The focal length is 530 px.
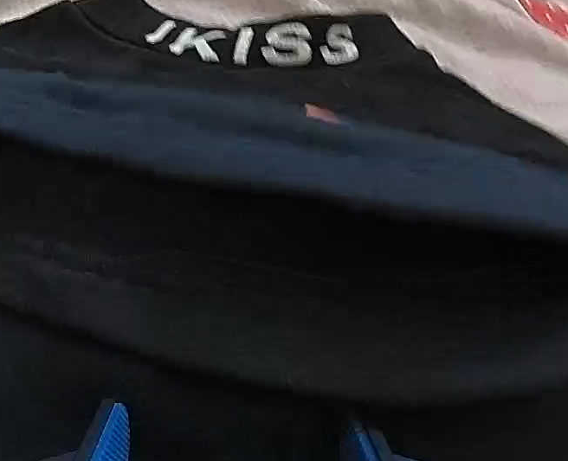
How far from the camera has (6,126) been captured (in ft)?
0.430

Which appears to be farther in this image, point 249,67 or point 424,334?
point 249,67

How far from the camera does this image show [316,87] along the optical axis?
0.208 metres

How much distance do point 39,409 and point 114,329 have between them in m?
0.029

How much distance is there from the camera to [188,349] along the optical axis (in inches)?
4.81

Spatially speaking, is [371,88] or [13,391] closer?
[13,391]

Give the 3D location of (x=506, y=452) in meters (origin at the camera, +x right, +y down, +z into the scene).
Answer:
(0.061, 0.057, 0.124)

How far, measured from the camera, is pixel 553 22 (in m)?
0.268

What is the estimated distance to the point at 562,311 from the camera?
123 millimetres

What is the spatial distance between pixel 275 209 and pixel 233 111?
1.26 inches

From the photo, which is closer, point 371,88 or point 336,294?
point 336,294

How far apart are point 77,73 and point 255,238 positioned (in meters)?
0.129

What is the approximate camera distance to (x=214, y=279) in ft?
0.428

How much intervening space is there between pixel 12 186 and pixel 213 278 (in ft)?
0.215

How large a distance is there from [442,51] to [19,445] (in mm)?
248

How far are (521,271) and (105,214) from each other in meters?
0.110

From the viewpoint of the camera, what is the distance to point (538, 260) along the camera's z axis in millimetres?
125

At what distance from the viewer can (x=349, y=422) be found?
109 mm

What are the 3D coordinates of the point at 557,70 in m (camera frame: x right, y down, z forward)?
(0.149, -0.089, 0.253)

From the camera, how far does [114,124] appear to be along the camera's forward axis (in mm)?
134

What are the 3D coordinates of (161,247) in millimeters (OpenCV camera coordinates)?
(-31, 4, 134)
